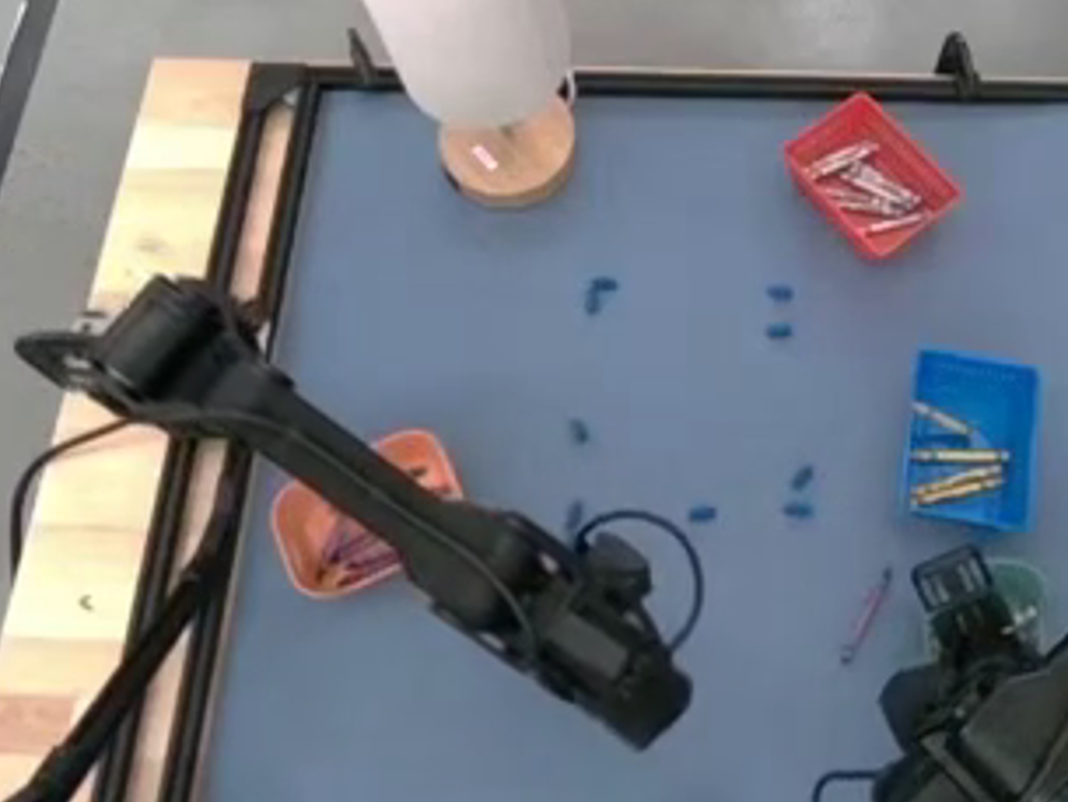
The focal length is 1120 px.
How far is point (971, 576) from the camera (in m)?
0.819
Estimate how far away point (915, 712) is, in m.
0.803
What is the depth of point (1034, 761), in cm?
63.7
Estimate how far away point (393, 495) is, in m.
0.679
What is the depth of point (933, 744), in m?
0.706
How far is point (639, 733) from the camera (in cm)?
78.4
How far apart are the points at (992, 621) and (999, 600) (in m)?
0.023
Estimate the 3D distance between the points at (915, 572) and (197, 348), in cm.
52.4
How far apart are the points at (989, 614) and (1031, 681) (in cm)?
19.6
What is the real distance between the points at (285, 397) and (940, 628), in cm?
50.0
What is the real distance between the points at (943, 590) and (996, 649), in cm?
5.4
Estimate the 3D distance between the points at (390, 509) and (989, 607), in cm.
45.6
